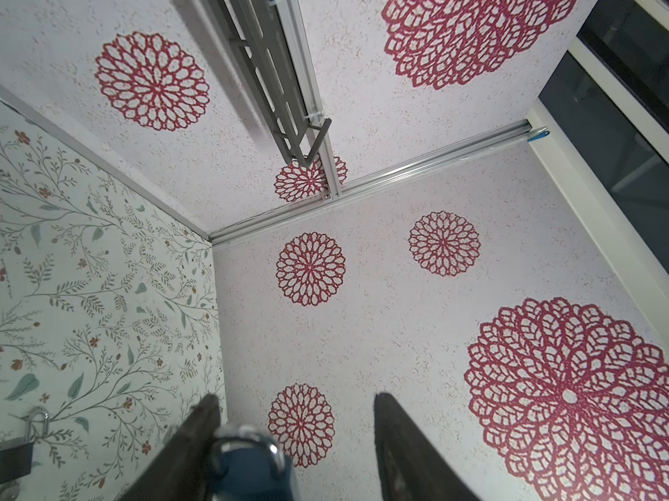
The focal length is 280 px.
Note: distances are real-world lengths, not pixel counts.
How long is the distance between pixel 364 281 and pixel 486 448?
0.41m

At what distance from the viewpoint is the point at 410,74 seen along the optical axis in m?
0.57

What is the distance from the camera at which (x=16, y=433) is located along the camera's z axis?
0.26 m

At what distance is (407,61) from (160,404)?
29.22 inches

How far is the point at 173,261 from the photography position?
614mm

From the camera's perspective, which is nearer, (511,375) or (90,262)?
(90,262)

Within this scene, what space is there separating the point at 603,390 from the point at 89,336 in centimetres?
93.1

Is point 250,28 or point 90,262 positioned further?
point 90,262

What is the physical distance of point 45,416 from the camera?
0.956ft

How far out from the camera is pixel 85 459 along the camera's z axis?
32.6cm

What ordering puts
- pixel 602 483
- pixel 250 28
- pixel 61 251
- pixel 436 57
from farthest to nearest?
pixel 602 483 > pixel 436 57 > pixel 61 251 > pixel 250 28

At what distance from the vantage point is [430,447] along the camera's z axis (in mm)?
71

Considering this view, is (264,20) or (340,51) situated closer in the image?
(264,20)

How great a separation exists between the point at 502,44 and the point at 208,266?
0.81 meters

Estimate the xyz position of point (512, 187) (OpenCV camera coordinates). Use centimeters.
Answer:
(44.9, -15.2, 78.0)

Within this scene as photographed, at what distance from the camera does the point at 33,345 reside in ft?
0.98

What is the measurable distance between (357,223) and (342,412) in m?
0.47

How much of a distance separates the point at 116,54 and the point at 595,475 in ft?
3.51

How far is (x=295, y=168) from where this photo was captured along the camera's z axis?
72.1 centimetres

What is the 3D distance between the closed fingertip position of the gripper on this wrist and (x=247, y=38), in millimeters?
368

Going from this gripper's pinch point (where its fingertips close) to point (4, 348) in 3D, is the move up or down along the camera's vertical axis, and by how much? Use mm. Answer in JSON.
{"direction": "down", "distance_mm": 54}

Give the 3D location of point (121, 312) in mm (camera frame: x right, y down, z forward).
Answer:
(-364, 100, 438)

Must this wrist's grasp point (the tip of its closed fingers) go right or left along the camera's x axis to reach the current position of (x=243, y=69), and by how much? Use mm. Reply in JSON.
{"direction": "left", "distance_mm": 110}

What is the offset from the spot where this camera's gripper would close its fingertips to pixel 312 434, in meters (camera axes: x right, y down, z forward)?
(-0.045, 0.370, 0.590)

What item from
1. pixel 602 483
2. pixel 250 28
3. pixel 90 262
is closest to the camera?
pixel 250 28

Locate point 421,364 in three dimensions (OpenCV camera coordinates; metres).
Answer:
(0.199, 0.252, 0.693)

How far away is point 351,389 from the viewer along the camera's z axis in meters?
0.70
